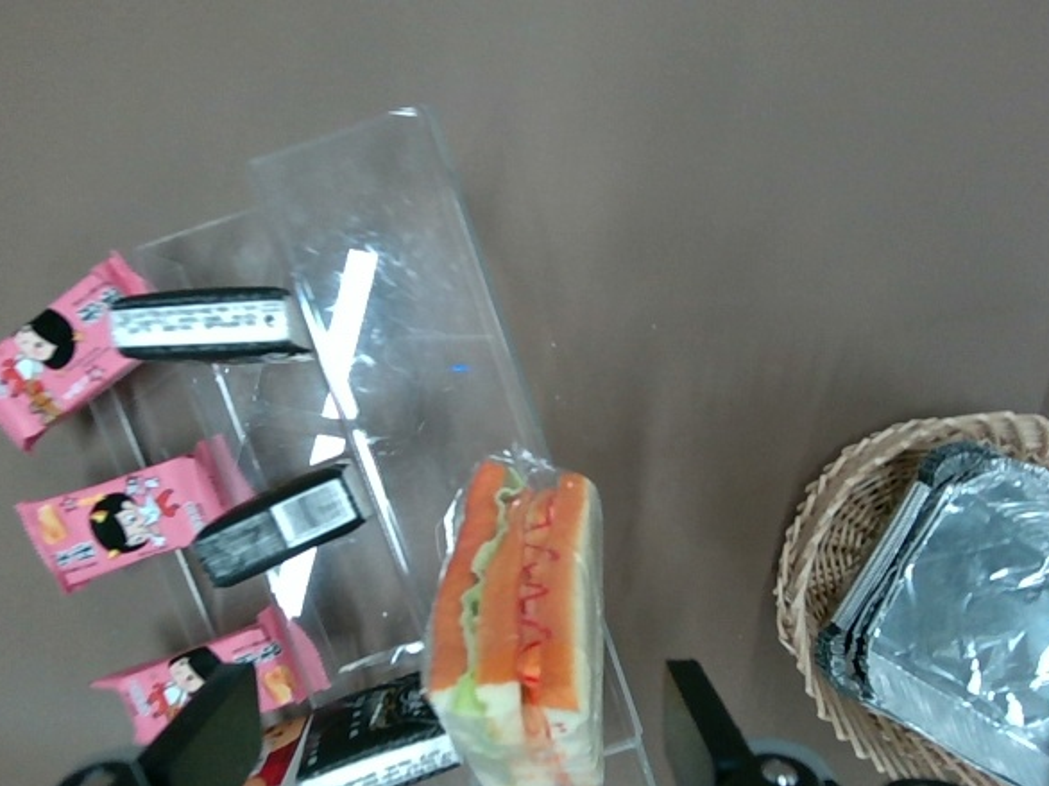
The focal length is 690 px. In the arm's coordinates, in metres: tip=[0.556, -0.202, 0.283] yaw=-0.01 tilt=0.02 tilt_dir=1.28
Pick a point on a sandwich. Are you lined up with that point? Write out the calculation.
Sandwich: at (516, 618)
Where the gripper would land: (482, 562)
Error right in the picture ≈ 0.011 m
Error up in the picture ≈ -0.010 m
Picture right, in the arm's axes = (cos(yaw), sin(yaw)) = (cos(-0.01), sin(-0.01)) = (1.000, -0.010)
Picture up, in the arm's axes = (-sin(yaw), cos(yaw)) = (0.010, 1.000)
Move = error right × picture right + error up × picture up = 0.011 × (1.000, -0.010) + (-0.010) × (0.010, 1.000) = (0.011, -0.010) m
Target = tip + move = (0.556, -0.202) + (0.011, -0.010) = (0.567, -0.212) m
Length of the move = √(0.011² + (-0.010)²) = 0.015 m
Lined up (within 0.02 m)? 0.015 < 0.02, so yes
